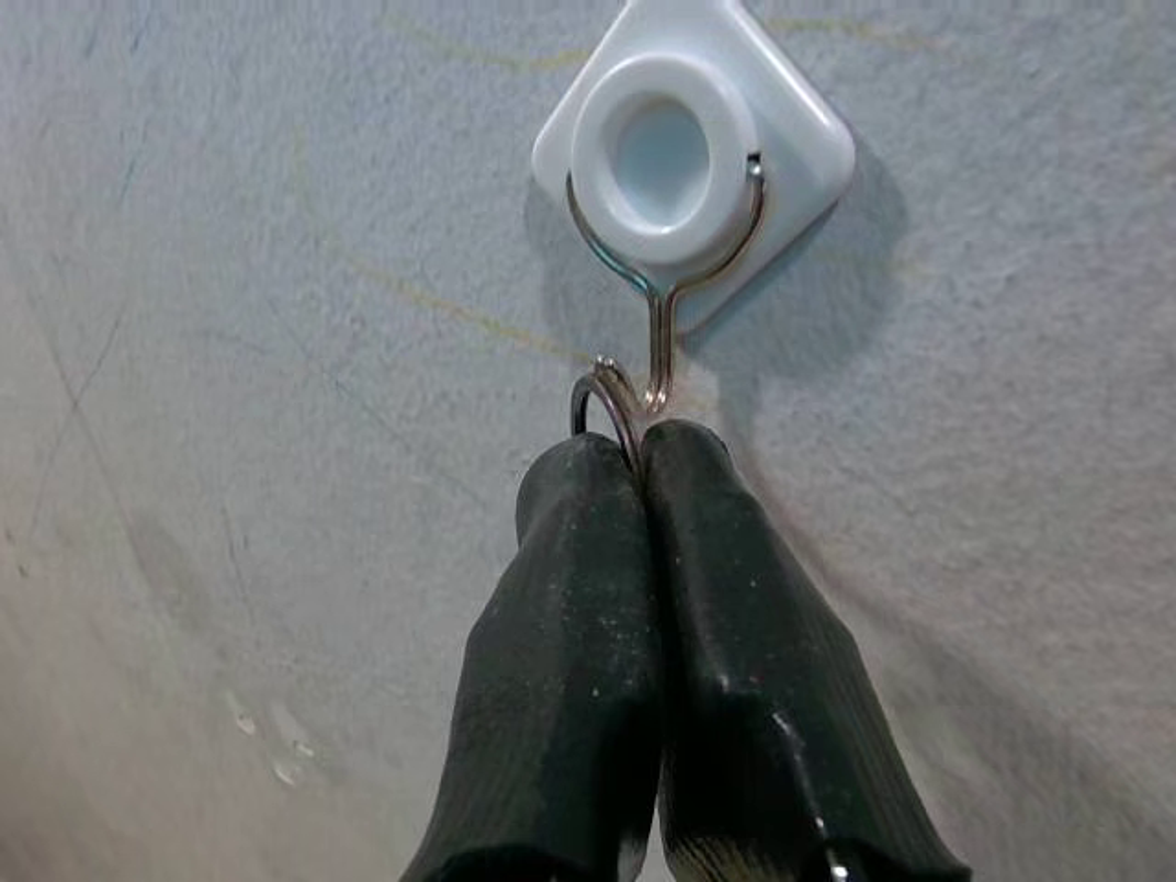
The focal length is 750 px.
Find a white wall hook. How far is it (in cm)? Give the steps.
Location: (695, 158)
Endpoints: (596, 50), (774, 255)
Size in pixels = √((774 - 596)² + (255 - 50)²) = 271 px
Physical size ≈ 4.0 cm
Distance = focal length × physical size / size in pixels = 750 × 4.0 / 271 = 11.1 cm
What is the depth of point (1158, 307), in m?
0.086
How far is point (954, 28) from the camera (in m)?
0.088
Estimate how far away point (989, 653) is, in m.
0.112
